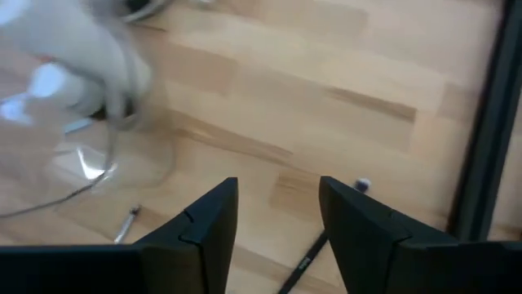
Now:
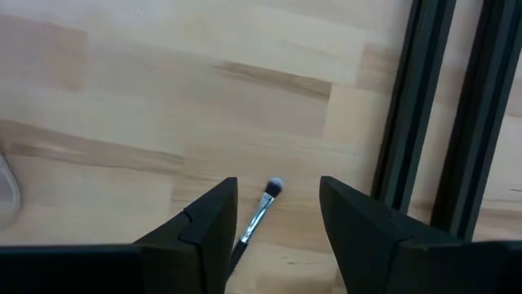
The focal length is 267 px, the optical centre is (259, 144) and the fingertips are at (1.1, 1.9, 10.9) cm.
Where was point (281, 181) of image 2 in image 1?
[368, 181]
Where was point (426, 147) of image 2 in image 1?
[508, 175]
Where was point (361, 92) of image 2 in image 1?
[443, 119]
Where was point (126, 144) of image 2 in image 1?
[250, 137]
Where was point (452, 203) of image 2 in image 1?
out of view
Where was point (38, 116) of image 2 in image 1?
[197, 110]
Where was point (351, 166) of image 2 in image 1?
[433, 180]
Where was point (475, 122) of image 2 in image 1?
out of view
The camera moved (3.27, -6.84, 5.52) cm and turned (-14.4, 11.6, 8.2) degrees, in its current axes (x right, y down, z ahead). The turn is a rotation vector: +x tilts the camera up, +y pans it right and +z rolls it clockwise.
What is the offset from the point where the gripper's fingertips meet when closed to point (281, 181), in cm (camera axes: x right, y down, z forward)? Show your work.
Same point in image 1: (368, 181)
Lens distortion: small
Corrected for the turn = (368, 181) rotated by (14.4, -11.6, -8.2) degrees = (308, 102)
Disparity in y = 102 - 181 = -79 px
Pixels from centre = 102 - 144 = -42 px
Depth = (focal length × move down - pixels from centre × move ahead) / disparity = (267 × (-6.84) - (-42) × 5.52) / (-79) = (-1826.28 - (-231.84)) / (-79) = -1594.44 / (-79) = 20.2 cm
Right of the camera = (x - centre x) × depth / focal length = (281 - 259) × 20.2 / 267 = 1.7 cm
Down from the camera = (y - centre y) × depth / focal length = (181 - 144) × 20.2 / 267 = 2.8 cm
Offset = (right, down, depth) - fingertips = (1.7, 2.8, 20.2) - (1.1, 1.9, 10.9) = (0.6, 0.9, 9.3) cm
Between the fingers? no
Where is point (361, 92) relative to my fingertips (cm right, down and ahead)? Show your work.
Same point in image 1: (443, 119)
Lens distortion: small
Corrected for the turn = (443, 119) rotated by (14.4, -11.6, -8.2) degrees = (371, 33)
Disparity in y = 33 - 92 = -59 px
Pixels from centre = 33 - 144 = -111 px
Depth = (focal length × move down - pixels from centre × move ahead) / disparity = (267 × (-6.84) - (-111) × 5.52) / (-59) = (-1826.28 - (-612.72)) / (-59) = -1213.56 / (-59) = 20.6 cm
Right of the camera = (x - centre x) × depth / focal length = (361 - 259) × 20.6 / 267 = 7.9 cm
Down from the camera = (y - centre y) × depth / focal length = (92 - 144) × 20.6 / 267 = -4.0 cm
Offset = (right, down, depth) - fingertips = (7.9, -4.0, 20.6) - (1.1, 1.9, 10.9) = (6.8, -5.9, 9.7) cm
Between the fingers? no
